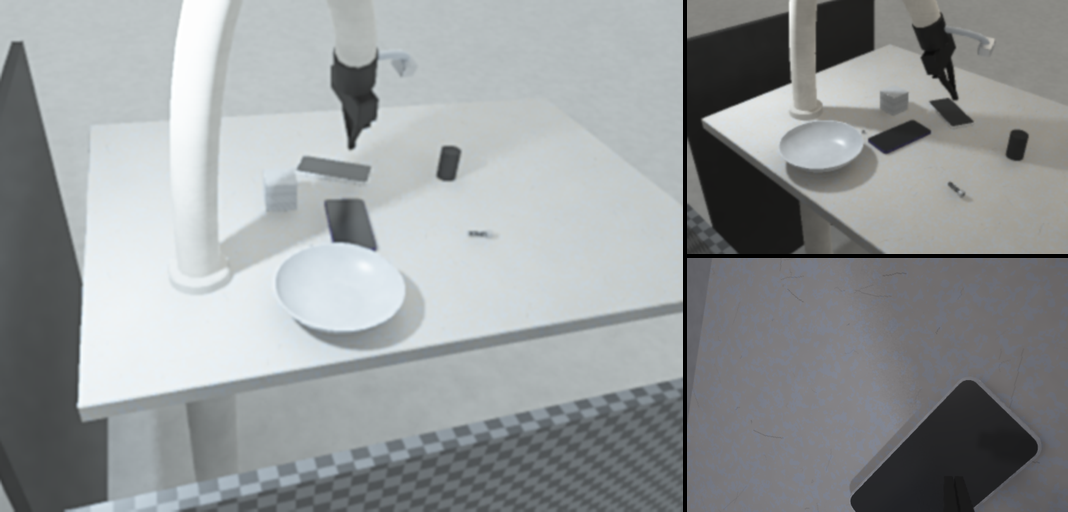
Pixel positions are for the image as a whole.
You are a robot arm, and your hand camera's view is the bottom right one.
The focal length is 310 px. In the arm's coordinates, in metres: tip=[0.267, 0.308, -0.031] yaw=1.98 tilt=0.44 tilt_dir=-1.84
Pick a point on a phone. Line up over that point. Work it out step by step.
Phone: pixel (951, 447)
Spot straight below the gripper: (971, 458)
Gap right in the image ≈ -0.014 m
Gap up in the image ≈ 0.005 m
Image right, in the arm's axes = (cos(yaw), sin(yaw)) = (cos(1.98), sin(1.98)) = (-0.398, 0.917)
Image up, in the arm's axes = (-sin(yaw), cos(yaw)) = (-0.917, -0.398)
Move = gap right × image right + gap up × image up = -0.014 × (-0.398, 0.917) + 0.005 × (-0.917, -0.398) = (0.001, -0.015) m
New position = tip + move = (0.267, 0.308) + (0.001, -0.015) = (0.268, 0.293) m
Length of the move = √(0.001² + (-0.015)²) = 0.015 m
Already lined up (within 0.02 m)? 0.015 < 0.02, so yes
